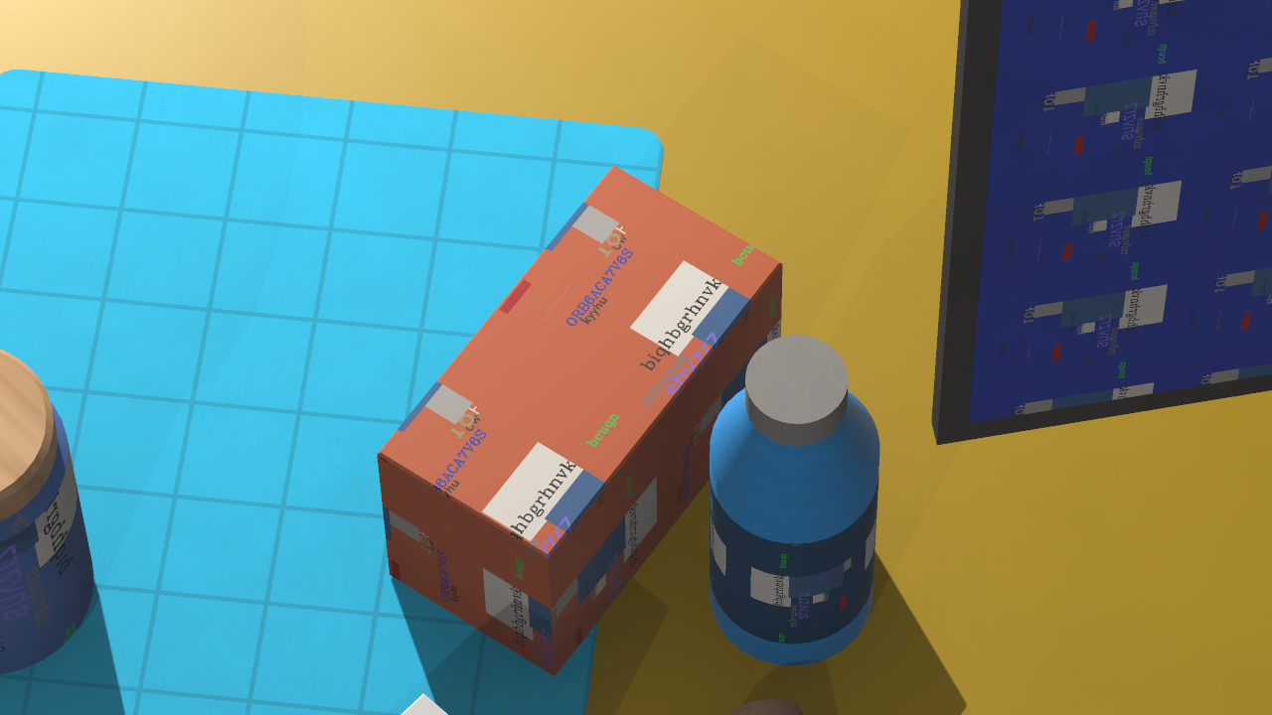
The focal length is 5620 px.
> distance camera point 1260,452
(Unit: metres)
1.78 m.
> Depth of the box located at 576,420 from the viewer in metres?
1.69 m.
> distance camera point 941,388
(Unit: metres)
1.63 m.
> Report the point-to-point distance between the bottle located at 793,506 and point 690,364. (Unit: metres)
0.07 m.
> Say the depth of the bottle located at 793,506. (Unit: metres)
1.66 m.
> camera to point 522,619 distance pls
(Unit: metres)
1.72 m.
